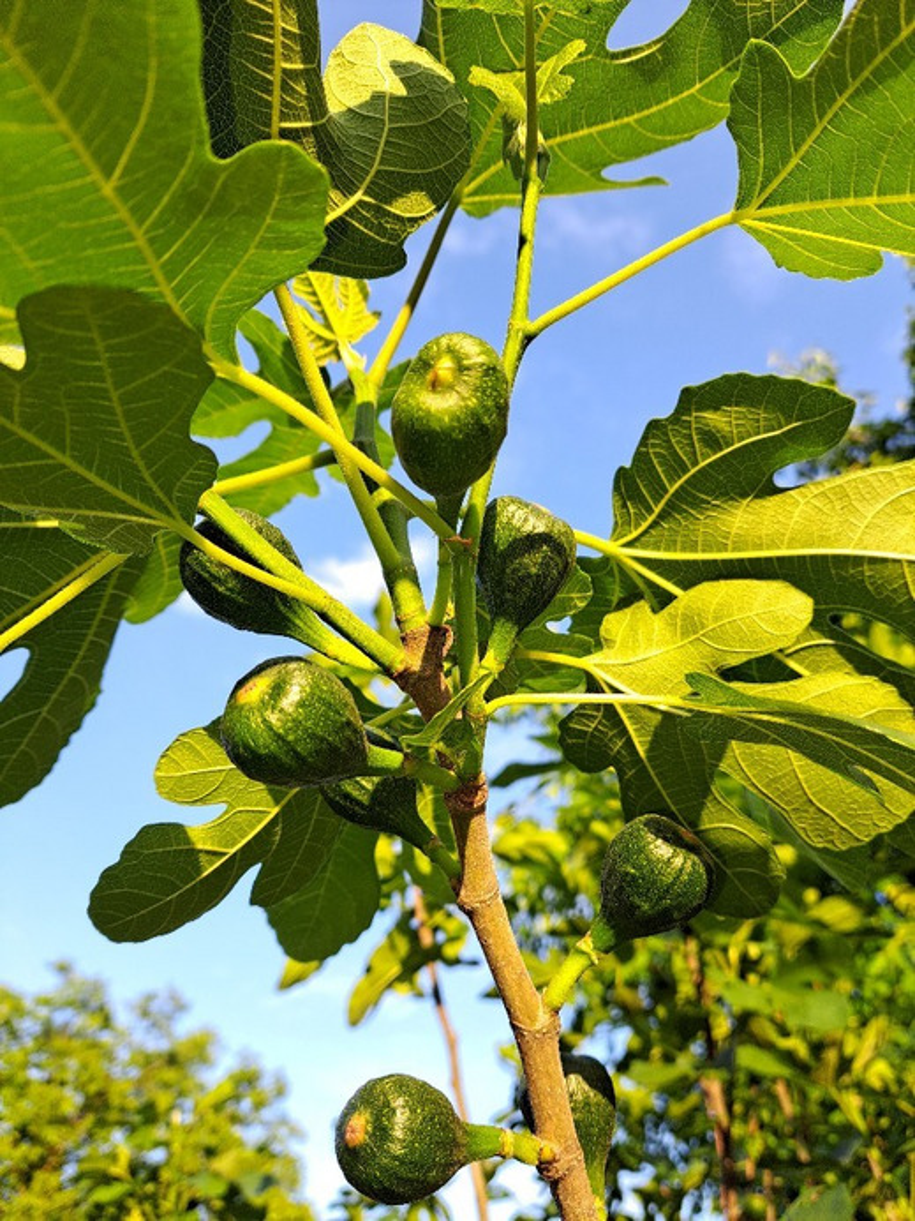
### Who's closer to the camera, the spot at pixel (432, 85) or the spot at pixel (78, 419)? Return JSON.
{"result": "spot at pixel (78, 419)"}

### Say how far the green stem at (334, 422) is from the lobed leaf at (665, 736). Report lengths in cm. Return JSON.
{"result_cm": 15.6}

### What's the distance to the green stem at (334, 422) from the camera position? Report lengths in cm. Return JSON.
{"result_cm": 51.2}

### What's the depth to the lobed leaf at (665, 736)? Report lengths in cm. Return JSON.
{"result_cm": 57.5}

### Quick one: depth of the unripe green fig at (298, 727)? Report lengths in cm. Return JSON.
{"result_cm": 45.1}

### Report the point-to-point distance between the spot at pixel (37, 438) and the spot at pixel (16, 581). Report lengths in cm. Return JSON.
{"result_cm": 16.2}

### how far away is the spot at pixel (37, 438) from the camera in this shot
Report lengths in cm. Return JSON.
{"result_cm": 43.4}

